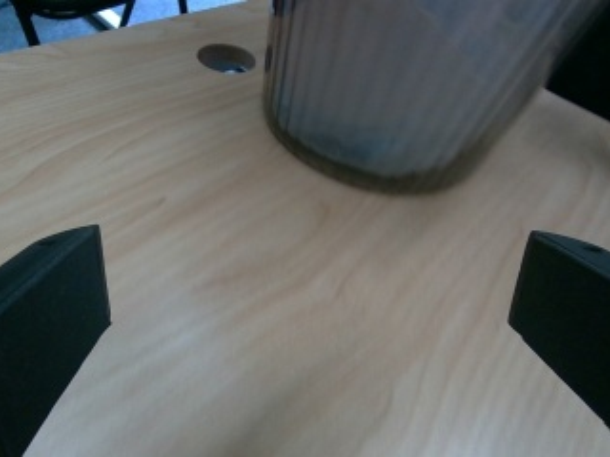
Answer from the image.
Would you say the spot at (393, 425) or the spot at (433, 73) is farther from the camera?
the spot at (433, 73)
distance from camera to the spot at (304, 155)?
0.272 m
What depth would a depth sensor at the camera report for the spot at (92, 63)?
0.299 m
Roughly how far is the spot at (393, 425) from the spot at (126, 115) in the actual scene?
0.241 m
